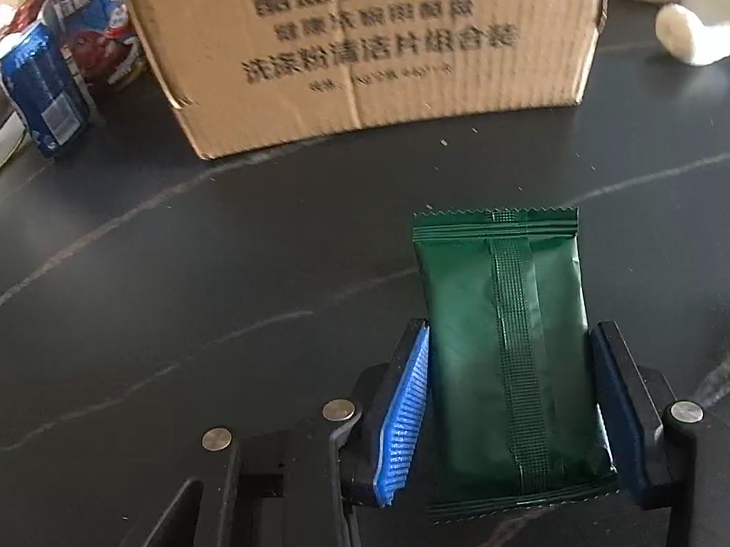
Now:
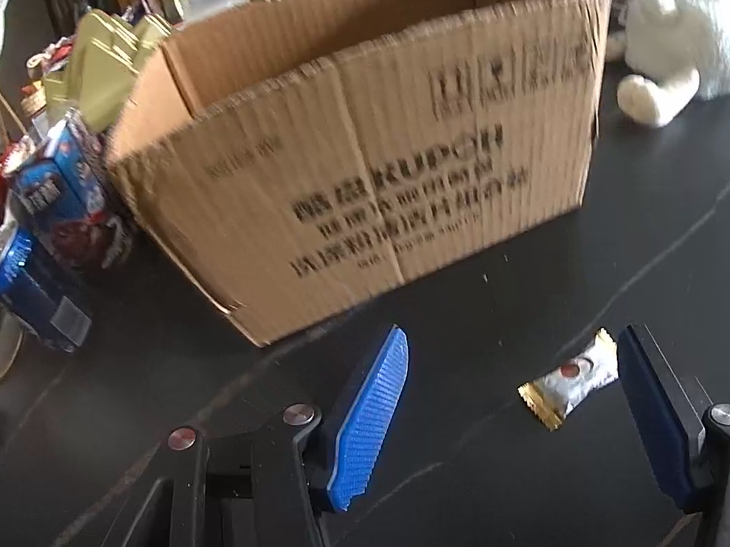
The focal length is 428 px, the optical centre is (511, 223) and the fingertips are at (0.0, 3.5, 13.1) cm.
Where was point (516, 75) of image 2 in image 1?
out of view
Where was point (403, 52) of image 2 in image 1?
out of view
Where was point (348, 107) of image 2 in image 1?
out of view
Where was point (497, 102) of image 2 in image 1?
out of view
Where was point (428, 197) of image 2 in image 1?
[394, 24]
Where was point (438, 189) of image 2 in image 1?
[406, 18]
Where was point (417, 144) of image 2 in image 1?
out of view
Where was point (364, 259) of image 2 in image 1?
[317, 81]
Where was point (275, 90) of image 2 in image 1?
out of view
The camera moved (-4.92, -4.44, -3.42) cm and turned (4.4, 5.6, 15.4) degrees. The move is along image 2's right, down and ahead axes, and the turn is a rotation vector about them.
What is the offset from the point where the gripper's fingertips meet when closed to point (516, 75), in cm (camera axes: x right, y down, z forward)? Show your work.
In image 1: out of view, so can't triangulate
Estimated depth ≈ 17.9 cm
Right of the camera ≈ 0.2 cm
Down from the camera ≈ -6.5 cm
Offset = (right, down, depth) - fingertips = (0.2, -6.5, 17.9) - (0.0, 3.5, 13.1) = (0.2, -10.0, 4.8) cm
Would the fingertips close on that exact spot? no
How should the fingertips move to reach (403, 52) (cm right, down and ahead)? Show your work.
In image 1: out of view, so can't triangulate
Estimated depth ≈ 14.5 cm
Right of the camera ≈ -4.0 cm
Down from the camera ≈ -6.3 cm
Offset = (right, down, depth) - fingertips = (-4.0, -6.3, 14.5) - (0.0, 3.5, 13.1) = (-4.0, -9.8, 1.4) cm
Would the fingertips close on that exact spot? no
